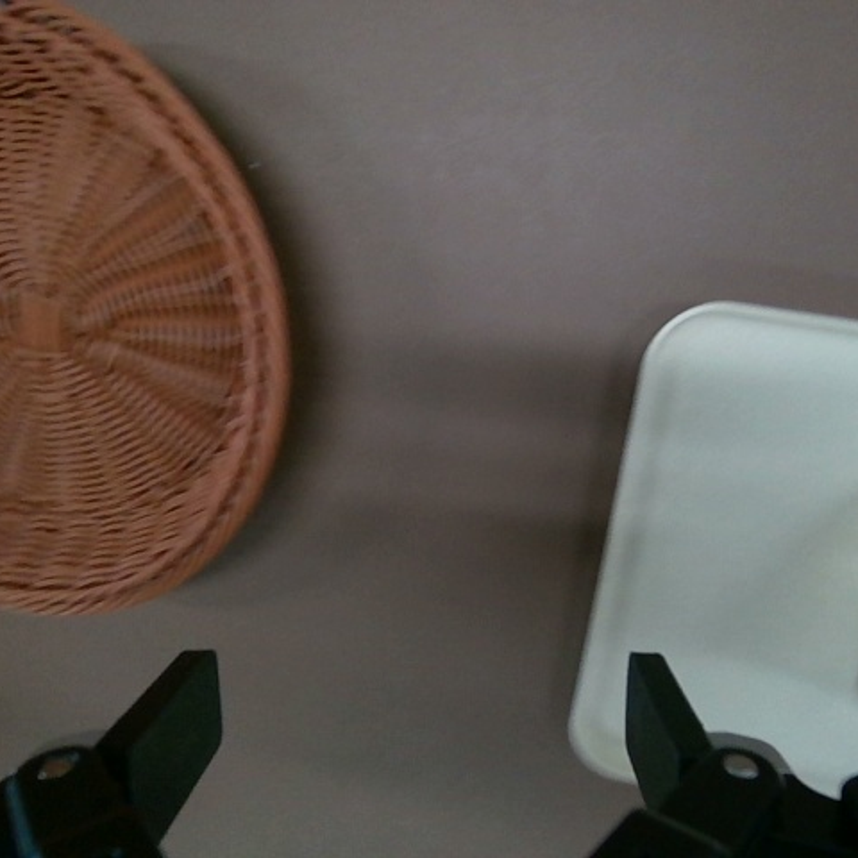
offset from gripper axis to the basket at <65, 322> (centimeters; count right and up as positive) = (-20, 8)
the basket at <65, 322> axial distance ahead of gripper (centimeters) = 21
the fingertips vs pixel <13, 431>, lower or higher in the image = lower
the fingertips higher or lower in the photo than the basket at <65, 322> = lower
